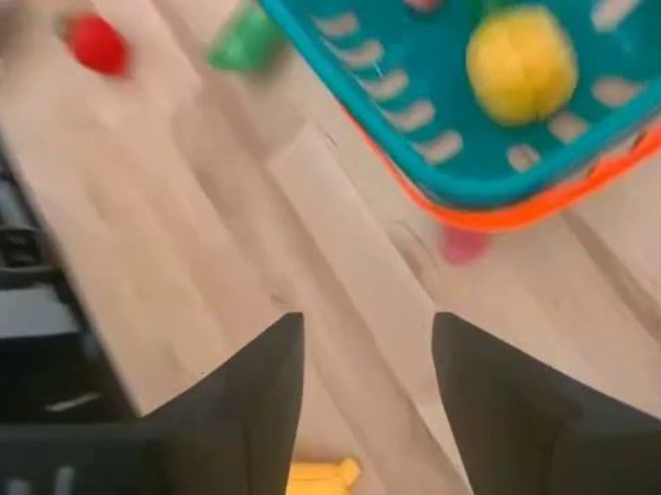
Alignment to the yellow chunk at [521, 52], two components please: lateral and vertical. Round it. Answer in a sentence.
Slide 9 centimetres right and 7 centimetres up.
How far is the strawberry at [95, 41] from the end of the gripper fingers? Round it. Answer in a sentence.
That's about 34 centimetres.
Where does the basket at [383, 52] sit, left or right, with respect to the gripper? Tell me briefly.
Right!
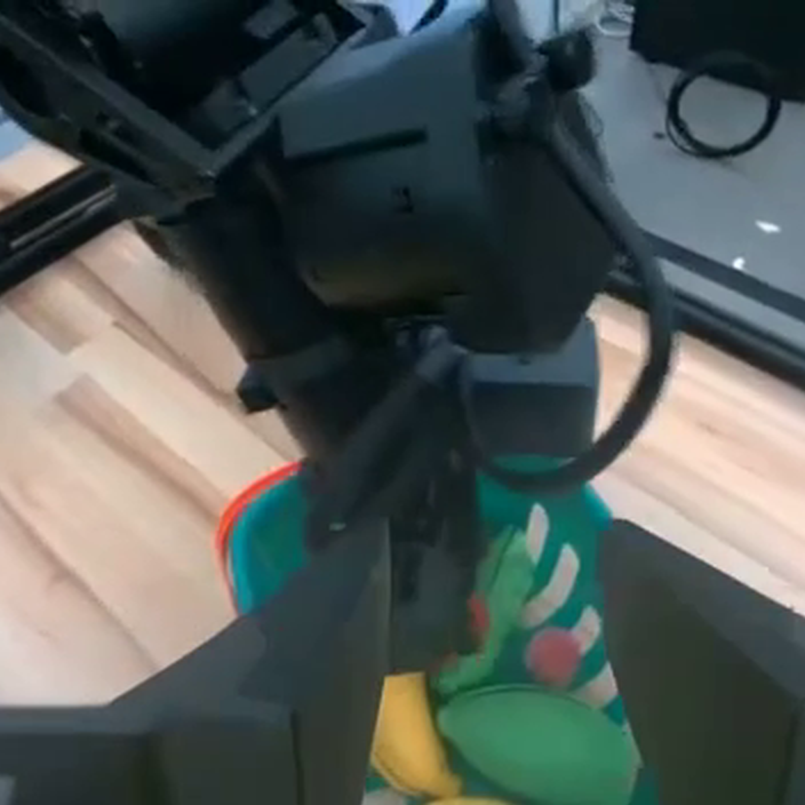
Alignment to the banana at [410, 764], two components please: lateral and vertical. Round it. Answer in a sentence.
Slide 2 centimetres left and 21 centimetres down.
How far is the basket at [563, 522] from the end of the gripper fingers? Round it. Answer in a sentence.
That's about 26 centimetres.
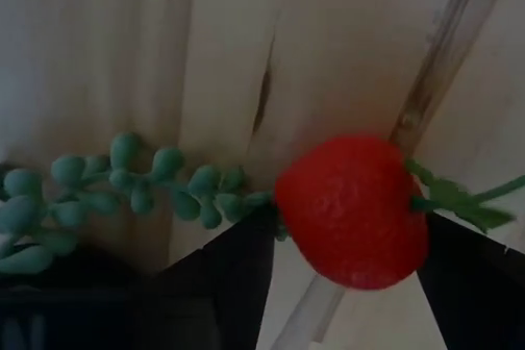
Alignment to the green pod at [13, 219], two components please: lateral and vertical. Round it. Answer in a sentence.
Slide 10 centimetres left and 0 centimetres up.
